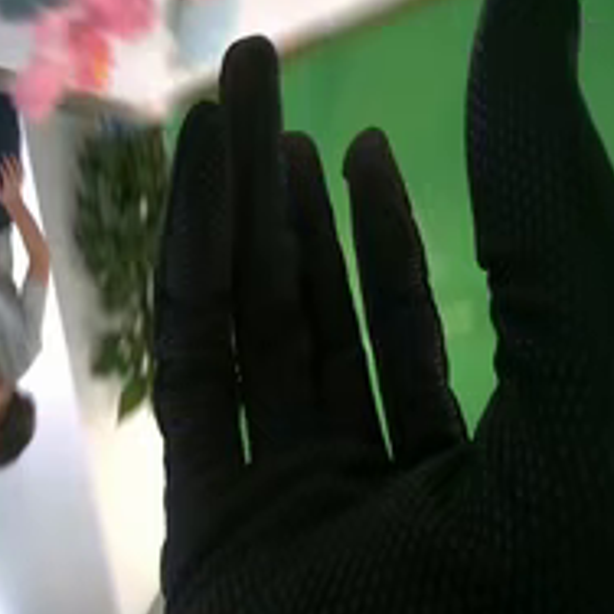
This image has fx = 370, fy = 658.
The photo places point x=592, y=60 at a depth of 0.88 m.
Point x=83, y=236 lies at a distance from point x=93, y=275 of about 0.18 m.
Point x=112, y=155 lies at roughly 2.91 m from the camera.
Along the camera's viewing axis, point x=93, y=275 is 2.96 m out.
